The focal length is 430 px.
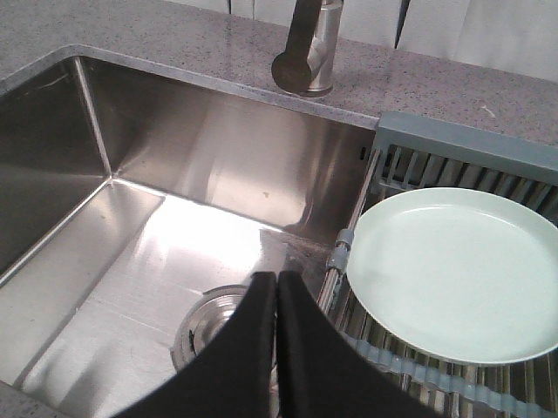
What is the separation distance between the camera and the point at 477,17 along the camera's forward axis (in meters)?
0.519

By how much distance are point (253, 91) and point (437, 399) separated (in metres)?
0.352

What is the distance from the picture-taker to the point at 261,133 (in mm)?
519

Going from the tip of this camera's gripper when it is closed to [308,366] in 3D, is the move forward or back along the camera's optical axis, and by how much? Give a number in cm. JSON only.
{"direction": "back", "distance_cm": 4.8}

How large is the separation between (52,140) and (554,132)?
0.570 meters

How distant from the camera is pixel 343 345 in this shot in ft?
0.263

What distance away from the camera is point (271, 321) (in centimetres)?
8.9

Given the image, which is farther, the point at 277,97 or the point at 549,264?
the point at 277,97

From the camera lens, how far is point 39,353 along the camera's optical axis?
46.5 centimetres

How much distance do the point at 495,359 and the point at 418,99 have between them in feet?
0.926

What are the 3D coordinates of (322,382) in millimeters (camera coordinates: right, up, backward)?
(7, -29, -67)

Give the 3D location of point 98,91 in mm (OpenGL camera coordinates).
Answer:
(-234, 132, -566)

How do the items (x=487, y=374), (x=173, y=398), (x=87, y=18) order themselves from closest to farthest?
(x=173, y=398) < (x=487, y=374) < (x=87, y=18)

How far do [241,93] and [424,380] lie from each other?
34.5 centimetres

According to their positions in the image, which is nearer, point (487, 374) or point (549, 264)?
point (487, 374)

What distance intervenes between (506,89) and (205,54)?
36.8 cm

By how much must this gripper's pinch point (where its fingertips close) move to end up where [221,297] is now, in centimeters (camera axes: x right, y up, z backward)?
(-7.0, -9.7, -40.4)

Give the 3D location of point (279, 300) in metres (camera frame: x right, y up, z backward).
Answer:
(0.000, -0.024, -0.098)

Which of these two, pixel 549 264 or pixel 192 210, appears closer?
pixel 549 264

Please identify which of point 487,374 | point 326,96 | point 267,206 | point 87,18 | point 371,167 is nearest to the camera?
point 487,374

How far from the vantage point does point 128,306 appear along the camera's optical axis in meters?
0.511

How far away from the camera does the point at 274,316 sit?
3.63 inches

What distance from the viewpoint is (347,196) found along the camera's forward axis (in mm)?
525

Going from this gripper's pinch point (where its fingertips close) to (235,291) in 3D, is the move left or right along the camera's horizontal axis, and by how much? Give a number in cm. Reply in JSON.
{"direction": "left", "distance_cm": 5.3}

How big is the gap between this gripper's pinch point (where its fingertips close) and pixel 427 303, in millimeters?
271

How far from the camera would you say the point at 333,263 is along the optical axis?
314 millimetres

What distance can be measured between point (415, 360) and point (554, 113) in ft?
1.049
